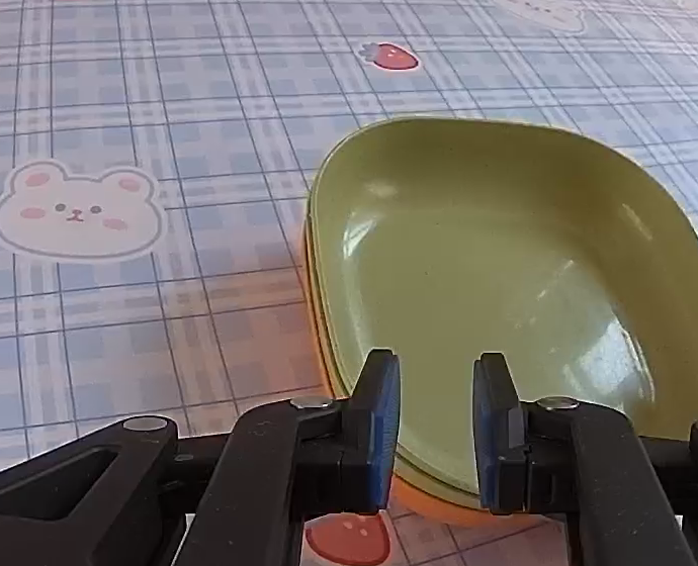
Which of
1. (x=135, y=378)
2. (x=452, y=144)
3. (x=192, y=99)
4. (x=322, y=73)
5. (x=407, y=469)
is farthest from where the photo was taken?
(x=322, y=73)

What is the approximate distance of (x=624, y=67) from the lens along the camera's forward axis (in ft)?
1.40

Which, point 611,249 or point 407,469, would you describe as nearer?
point 407,469

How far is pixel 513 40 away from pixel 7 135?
0.937 feet

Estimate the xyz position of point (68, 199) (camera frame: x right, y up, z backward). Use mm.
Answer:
(-109, 30, -278)

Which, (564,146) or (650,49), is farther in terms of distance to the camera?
(650,49)

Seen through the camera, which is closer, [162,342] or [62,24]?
[162,342]

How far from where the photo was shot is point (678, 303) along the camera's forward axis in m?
0.26

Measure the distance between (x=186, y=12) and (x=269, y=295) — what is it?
18.9cm

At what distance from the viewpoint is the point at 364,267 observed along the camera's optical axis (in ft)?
0.82

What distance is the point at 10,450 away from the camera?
0.21 metres

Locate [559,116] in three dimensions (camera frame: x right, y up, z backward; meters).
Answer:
(0.110, 0.086, -0.378)

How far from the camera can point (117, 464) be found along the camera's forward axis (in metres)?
0.09

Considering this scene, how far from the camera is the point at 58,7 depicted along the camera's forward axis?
1.173 ft

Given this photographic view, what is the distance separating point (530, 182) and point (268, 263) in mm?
104

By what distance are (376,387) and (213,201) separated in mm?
190

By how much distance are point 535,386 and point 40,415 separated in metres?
0.16

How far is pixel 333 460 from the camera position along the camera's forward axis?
99mm

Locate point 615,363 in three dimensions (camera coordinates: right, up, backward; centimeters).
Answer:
(9.2, -3.0, -25.3)

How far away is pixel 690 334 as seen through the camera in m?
0.25

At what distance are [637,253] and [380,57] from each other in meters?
0.18

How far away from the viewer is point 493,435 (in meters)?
0.11

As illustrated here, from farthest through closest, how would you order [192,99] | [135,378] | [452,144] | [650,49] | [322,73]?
[650,49] > [322,73] > [192,99] > [452,144] > [135,378]
